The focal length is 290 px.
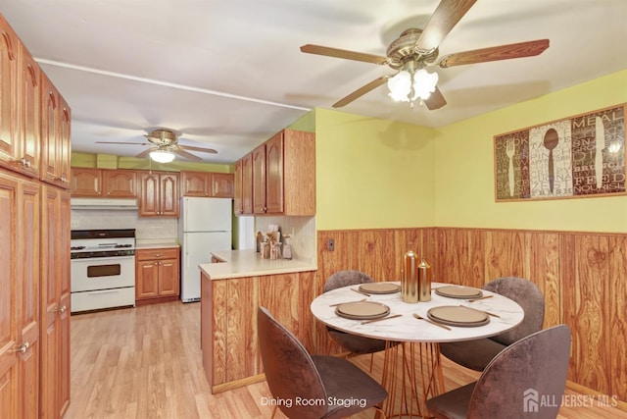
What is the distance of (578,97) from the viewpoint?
2283mm

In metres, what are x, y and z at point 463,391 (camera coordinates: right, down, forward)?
(0.71, 0.86, 1.39)

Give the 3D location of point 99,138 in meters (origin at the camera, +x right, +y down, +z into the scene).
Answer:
(-2.75, -0.91, 3.78)

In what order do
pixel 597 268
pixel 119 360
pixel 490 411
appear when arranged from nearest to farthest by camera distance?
pixel 490 411 → pixel 597 268 → pixel 119 360

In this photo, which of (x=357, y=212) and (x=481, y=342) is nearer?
(x=481, y=342)

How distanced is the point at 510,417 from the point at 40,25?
2.87m

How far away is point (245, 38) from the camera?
5.58 ft

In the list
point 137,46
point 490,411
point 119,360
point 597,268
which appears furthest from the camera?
point 119,360

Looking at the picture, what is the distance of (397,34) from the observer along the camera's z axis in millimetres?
1663

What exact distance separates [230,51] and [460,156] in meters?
2.55

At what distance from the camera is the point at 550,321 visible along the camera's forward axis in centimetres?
244

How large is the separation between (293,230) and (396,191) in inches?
47.4

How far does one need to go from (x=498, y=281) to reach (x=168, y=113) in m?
3.25

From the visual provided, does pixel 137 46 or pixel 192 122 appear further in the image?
pixel 192 122

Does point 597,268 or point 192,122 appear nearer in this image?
point 597,268

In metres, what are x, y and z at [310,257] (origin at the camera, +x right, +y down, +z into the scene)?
(-0.03, 0.47, 2.88)

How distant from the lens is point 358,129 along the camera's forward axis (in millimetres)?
2979

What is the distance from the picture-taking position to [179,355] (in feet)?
9.46

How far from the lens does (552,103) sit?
2443 millimetres

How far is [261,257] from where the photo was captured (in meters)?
3.28

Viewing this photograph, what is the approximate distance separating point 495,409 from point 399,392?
132 centimetres

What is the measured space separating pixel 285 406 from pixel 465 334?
87 centimetres

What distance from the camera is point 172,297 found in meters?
4.78
